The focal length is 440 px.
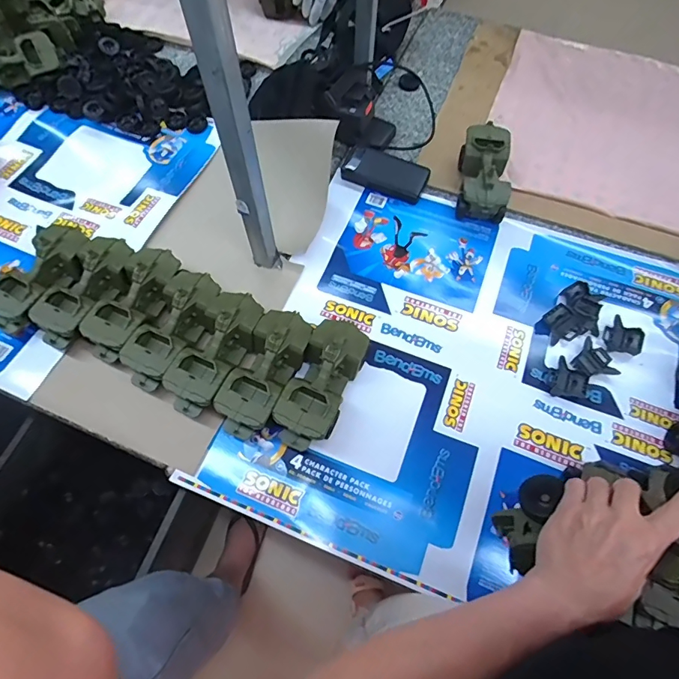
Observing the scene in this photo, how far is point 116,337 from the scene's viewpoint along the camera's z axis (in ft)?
2.070

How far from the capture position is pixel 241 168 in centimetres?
55.2

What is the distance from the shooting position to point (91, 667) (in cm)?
21.3

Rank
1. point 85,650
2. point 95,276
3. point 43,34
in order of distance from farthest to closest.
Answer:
point 43,34, point 95,276, point 85,650

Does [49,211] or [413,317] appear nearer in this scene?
[413,317]

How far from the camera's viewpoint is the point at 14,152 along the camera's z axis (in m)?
0.850

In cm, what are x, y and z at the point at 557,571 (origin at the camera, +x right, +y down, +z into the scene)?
(16.5, 17.6, 33.4)

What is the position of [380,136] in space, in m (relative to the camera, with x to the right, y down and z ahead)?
(0.077, -0.382, 0.828)

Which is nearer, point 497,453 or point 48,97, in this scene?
point 497,453

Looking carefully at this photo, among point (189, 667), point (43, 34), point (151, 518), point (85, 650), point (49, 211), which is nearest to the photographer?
point (85, 650)

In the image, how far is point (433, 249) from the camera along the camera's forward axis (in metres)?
0.769

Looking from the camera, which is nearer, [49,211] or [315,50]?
[49,211]

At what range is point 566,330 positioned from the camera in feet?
2.276

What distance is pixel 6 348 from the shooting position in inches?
27.12

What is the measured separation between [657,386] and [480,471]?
0.311 m

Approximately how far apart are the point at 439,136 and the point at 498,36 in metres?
0.356

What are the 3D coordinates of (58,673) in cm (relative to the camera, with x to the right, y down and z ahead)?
(-12.3, 14.6, 19.3)

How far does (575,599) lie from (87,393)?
657 millimetres

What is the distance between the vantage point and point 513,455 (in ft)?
2.039

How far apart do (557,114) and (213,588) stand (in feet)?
3.693

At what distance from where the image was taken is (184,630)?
1.991 ft

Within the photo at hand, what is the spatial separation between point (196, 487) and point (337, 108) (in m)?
0.682

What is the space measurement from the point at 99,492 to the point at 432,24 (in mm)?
1370
